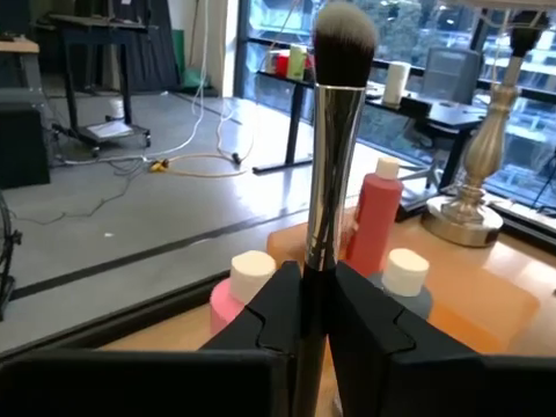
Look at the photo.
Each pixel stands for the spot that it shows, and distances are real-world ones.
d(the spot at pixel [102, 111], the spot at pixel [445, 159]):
3.04 m
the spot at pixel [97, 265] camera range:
1.75 m
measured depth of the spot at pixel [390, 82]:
2.12 m
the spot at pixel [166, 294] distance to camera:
0.41 m
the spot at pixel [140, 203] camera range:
2.33 m
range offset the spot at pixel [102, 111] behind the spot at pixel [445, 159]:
0.92 m
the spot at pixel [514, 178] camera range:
3.21 m
